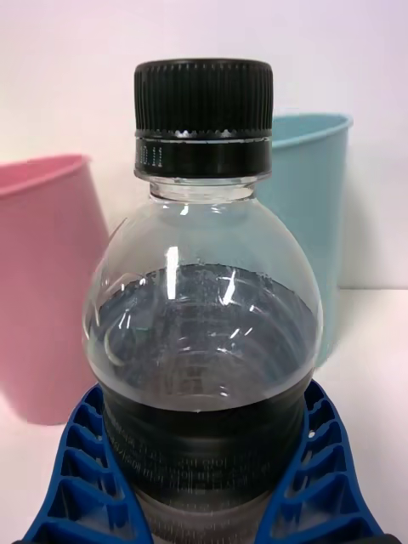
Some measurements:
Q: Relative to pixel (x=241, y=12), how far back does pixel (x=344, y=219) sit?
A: 7.9 cm
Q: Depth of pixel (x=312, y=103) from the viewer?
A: 35.4 cm
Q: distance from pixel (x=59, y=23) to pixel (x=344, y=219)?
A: 39.2 cm
